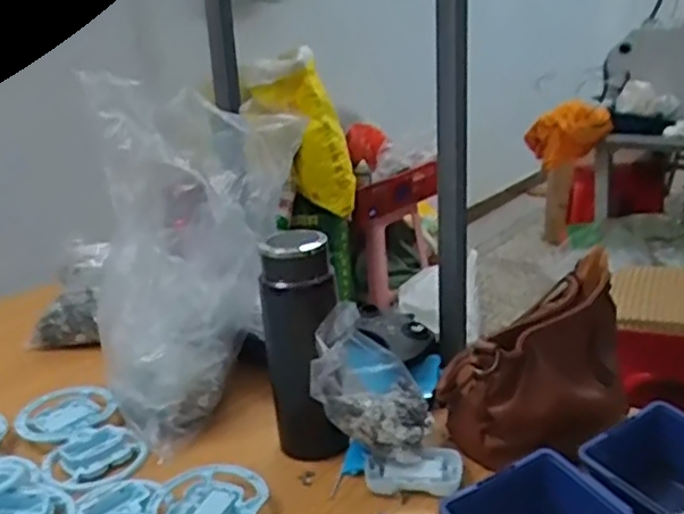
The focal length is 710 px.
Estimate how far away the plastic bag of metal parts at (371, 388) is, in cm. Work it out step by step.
Opposite edges: (324, 319), (415, 449)
Real size ≈ 15.3 cm
Apparent size = √((415 − 324)² + (449 − 319)²) = 159 px
Depth = focal length × real size / apparent size = 710 × 15.3 / 159 = 68.3 cm
